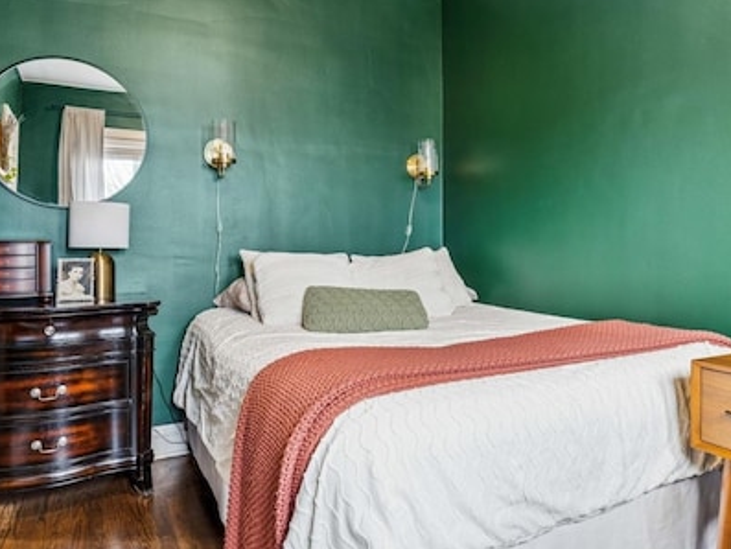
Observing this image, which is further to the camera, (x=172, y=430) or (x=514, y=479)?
(x=172, y=430)

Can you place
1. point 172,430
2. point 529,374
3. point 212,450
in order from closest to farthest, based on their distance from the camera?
point 529,374 → point 212,450 → point 172,430

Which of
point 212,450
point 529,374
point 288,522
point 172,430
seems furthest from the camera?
point 172,430

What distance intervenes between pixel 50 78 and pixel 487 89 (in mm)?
2202

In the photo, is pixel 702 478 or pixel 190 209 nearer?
pixel 702 478

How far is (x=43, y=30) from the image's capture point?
2.82 meters

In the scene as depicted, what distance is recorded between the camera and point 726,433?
140 cm

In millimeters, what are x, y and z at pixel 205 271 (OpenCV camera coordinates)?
(-823, -16, 3144)

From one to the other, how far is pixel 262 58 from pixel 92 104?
0.89m

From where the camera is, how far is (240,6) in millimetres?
3188

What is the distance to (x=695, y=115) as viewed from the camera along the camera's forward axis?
2172 millimetres

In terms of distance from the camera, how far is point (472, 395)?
1.36 m

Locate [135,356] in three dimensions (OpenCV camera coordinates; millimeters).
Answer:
(-943, 338, 2529)

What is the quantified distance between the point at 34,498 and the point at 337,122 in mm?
2344

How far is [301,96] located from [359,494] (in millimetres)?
2634

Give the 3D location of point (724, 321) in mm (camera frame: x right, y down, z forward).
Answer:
(1320, 173, 2089)

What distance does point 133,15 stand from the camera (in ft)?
9.73

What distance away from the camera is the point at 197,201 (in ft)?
10.3

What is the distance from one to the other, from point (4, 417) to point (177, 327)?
0.90 meters

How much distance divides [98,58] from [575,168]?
233 cm

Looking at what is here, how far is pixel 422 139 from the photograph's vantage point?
3.67 metres

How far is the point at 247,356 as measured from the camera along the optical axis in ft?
6.42

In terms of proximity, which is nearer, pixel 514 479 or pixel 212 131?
pixel 514 479
